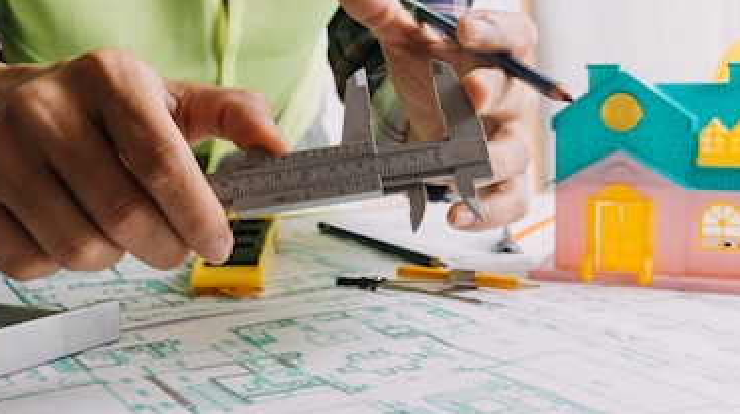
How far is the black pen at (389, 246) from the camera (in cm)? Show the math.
Edge pixels: (317, 225), (444, 266)
Physical span parallel to the image plane ≈ 11.6 cm
Span in the image = sqrt((444 - 317)^2 + (266 - 225)^2) = 133 px
Focal length ≈ 920 px
Distance = focal length * physical span / span in the image = 920 * 11.6 / 133 = 80.2 cm
